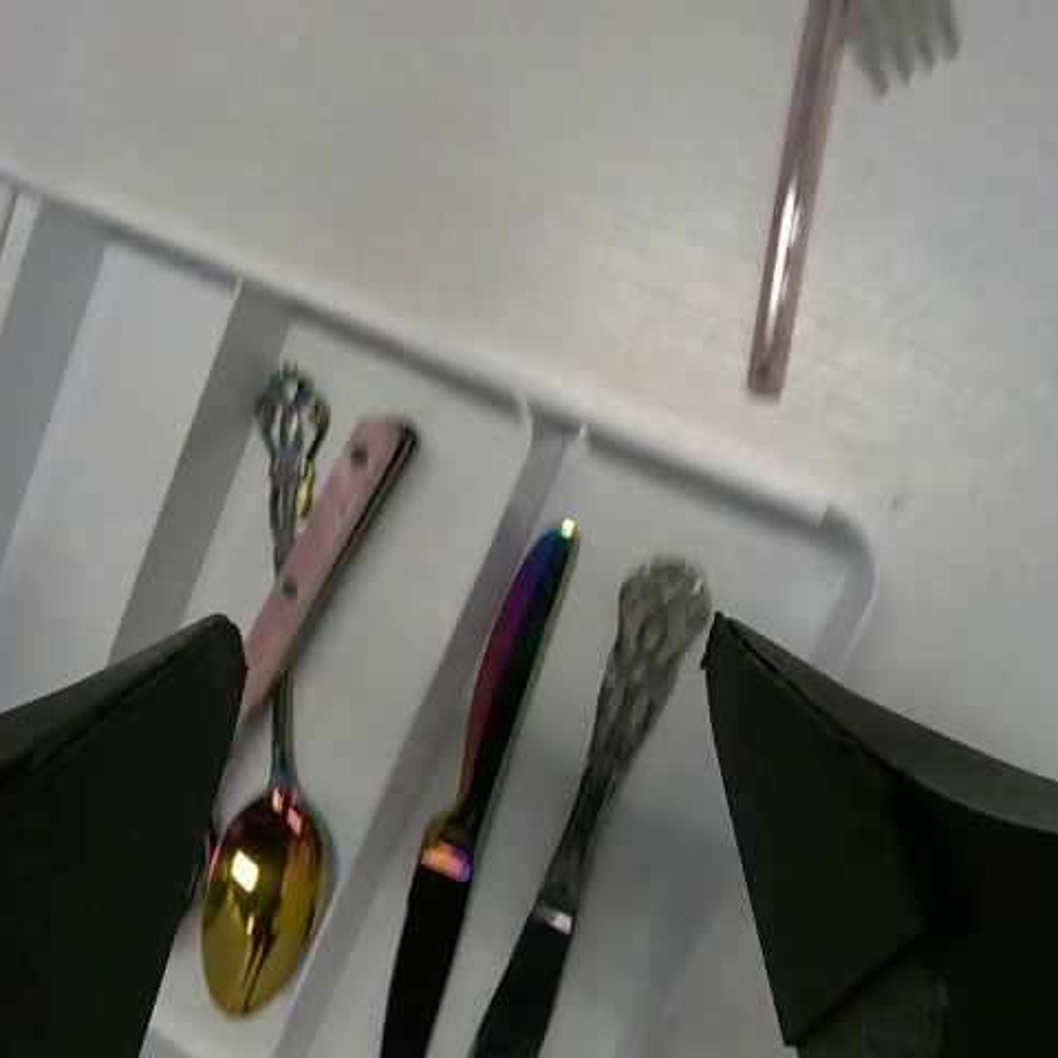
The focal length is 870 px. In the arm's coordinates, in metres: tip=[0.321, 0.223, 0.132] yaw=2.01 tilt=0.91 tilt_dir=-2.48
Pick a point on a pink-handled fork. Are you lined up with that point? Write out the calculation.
Pink-handled fork: at (790, 221)
Where the gripper would land, going straight down: (594, 596)
Offset right in the picture ≈ 0.055 m
Offset up in the picture ≈ 0.108 m
Picture right, in the arm's axes = (cos(yaw), sin(yaw)) = (cos(2.01), sin(2.01)) = (-0.425, 0.905)
Picture up, in the arm's axes = (-sin(yaw), cos(yaw)) = (-0.905, -0.425)
Move = offset right * picture right + offset up * picture up = 0.055 * (-0.425, 0.905) + 0.108 * (-0.905, -0.425) = (-0.121, 0.004) m
Target = tip + move = (0.321, 0.223) + (-0.121, 0.004) = (0.200, 0.227) m
Distance to move = sqrt((-0.121)^2 + 0.004^2) = 0.121 m
Lined up (within 0.02 m)? 0.121 >= 0.02, so no
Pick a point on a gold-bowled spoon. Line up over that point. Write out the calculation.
Gold-bowled spoon: at (267, 882)
Where the gripper would land, going straight down: (594, 596)
Offset right in the picture ≈ -0.096 m
Offset up in the picture ≈ -0.090 m
Picture right, in the arm's axes = (cos(yaw), sin(yaw)) = (cos(2.01), sin(2.01)) = (-0.425, 0.905)
Picture up, in the arm's axes = (-sin(yaw), cos(yaw)) = (-0.905, -0.425)
Move = offset right * picture right + offset up * picture up = -0.096 * (-0.425, 0.905) + (-0.090) * (-0.905, -0.425) = (0.122, -0.049) m
Target = tip + move = (0.321, 0.223) + (0.122, -0.049) = (0.443, 0.174) m
Distance to move = sqrt(0.122^2 + (-0.049)^2) = 0.131 m
Lined up to begin with (within 0.02 m)? 0.131 >= 0.02, so no
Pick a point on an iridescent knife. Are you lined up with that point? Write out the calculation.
Iridescent knife: at (499, 728)
Where the gripper would land, going straight down: (594, 596)
Offset right in the picture ≈ -0.029 m
Offset up in the picture ≈ -0.042 m
Picture right, in the arm's axes = (cos(yaw), sin(yaw)) = (cos(2.01), sin(2.01)) = (-0.425, 0.905)
Picture up, in the arm's axes = (-sin(yaw), cos(yaw)) = (-0.905, -0.425)
Move = offset right * picture right + offset up * picture up = -0.029 * (-0.425, 0.905) + (-0.042) * (-0.905, -0.425) = (0.050, -0.008) m
Target = tip + move = (0.321, 0.223) + (0.050, -0.008) = (0.371, 0.215) m
Distance to move = sqrt(0.050^2 + (-0.008)^2) = 0.051 m
Lined up (within 0.02 m)? 0.051 >= 0.02, so no
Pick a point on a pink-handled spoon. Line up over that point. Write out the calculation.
Pink-handled spoon: at (322, 552)
Where the gripper would land, going straight down: (594, 596)
Offset right in the picture ≈ -0.076 m
Offset up in the picture ≈ 0.012 m
Picture right, in the arm's axes = (cos(yaw), sin(yaw)) = (cos(2.01), sin(2.01)) = (-0.425, 0.905)
Picture up, in the arm's axes = (-sin(yaw), cos(yaw)) = (-0.905, -0.425)
Move = offset right * picture right + offset up * picture up = -0.076 * (-0.425, 0.905) + 0.012 * (-0.905, -0.425) = (0.021, -0.074) m
Target = tip + move = (0.321, 0.223) + (0.021, -0.074) = (0.342, 0.149) m
Distance to move = sqrt(0.021^2 + (-0.074)^2) = 0.077 m
Lined up to begin with (within 0.02 m)? 0.077 >= 0.02, so no
